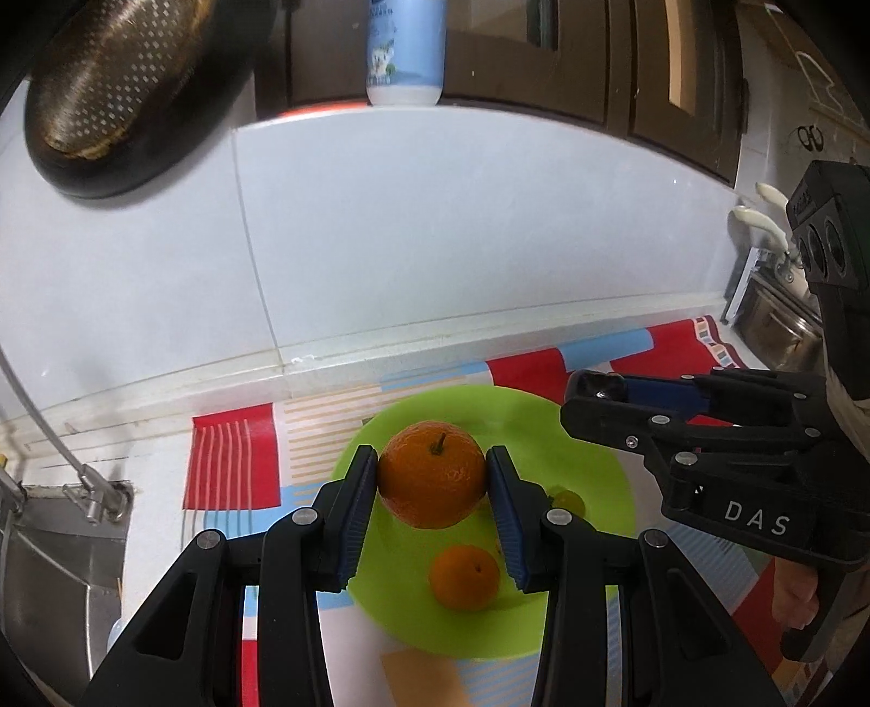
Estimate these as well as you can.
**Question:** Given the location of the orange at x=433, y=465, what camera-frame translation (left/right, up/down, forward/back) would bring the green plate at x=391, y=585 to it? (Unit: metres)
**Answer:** Right by 0.025 m, up by 0.099 m and back by 0.068 m

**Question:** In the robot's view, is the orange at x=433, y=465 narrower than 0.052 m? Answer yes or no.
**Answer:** Yes

